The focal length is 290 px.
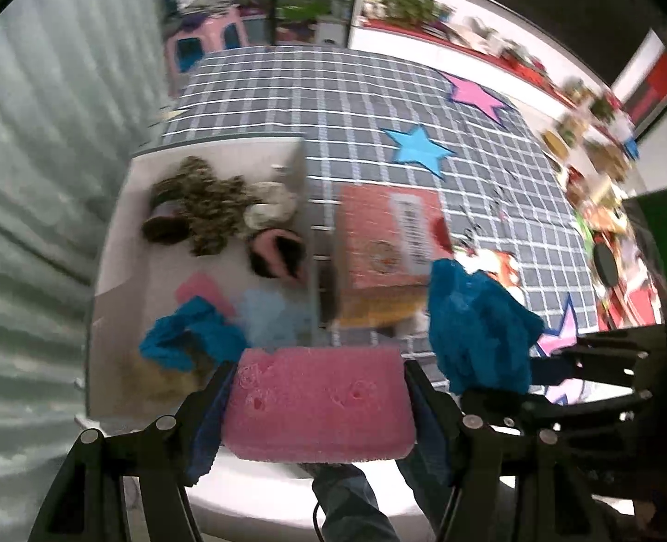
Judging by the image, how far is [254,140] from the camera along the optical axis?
10.83 inches

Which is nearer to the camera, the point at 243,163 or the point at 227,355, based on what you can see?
the point at 227,355

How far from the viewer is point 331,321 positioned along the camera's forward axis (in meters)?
0.304

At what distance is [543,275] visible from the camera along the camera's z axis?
377mm

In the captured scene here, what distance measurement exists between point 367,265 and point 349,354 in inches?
2.83

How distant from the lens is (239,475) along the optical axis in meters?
0.636

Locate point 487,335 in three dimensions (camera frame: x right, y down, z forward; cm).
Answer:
(7.9, 3.1, 12.7)

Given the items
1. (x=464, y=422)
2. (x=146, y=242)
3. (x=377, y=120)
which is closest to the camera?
(x=464, y=422)

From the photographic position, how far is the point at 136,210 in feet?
0.862

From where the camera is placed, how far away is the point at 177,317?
0.207 metres

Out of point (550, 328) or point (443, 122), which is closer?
point (550, 328)

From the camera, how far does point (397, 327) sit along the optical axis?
30.6 cm

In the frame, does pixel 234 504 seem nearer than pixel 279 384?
No

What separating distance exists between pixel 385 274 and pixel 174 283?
0.246 meters

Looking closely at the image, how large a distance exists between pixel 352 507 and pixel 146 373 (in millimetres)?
440

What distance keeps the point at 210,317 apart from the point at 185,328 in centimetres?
2.5

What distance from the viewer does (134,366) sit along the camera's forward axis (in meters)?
0.205

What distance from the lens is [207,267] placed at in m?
0.304

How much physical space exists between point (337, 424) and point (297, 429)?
0.56 inches

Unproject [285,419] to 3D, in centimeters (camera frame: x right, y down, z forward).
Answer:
(-1.6, 5.2, 8.9)

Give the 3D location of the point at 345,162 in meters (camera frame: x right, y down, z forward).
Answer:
(0.019, -0.158, 0.392)

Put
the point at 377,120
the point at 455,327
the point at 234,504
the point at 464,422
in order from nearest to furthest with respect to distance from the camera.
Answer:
the point at 464,422 → the point at 455,327 → the point at 377,120 → the point at 234,504

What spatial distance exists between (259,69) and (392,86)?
0.898 feet
